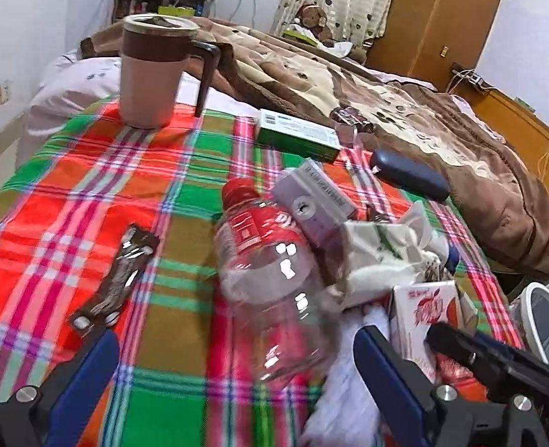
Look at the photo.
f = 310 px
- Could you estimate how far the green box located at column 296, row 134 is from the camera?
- 38.2 centimeters from the camera.
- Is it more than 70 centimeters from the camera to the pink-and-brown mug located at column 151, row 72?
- Nope
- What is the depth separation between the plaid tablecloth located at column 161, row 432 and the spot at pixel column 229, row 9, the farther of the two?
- Roughly 200.9 centimeters.
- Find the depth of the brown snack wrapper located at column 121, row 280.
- Depth: 17.4 centimeters.
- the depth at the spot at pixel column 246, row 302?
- 15.7 centimeters, roughly.
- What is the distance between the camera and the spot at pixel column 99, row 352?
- It's about 8.5 centimeters away.
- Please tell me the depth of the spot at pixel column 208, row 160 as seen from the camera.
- About 31.9 centimeters from the camera.
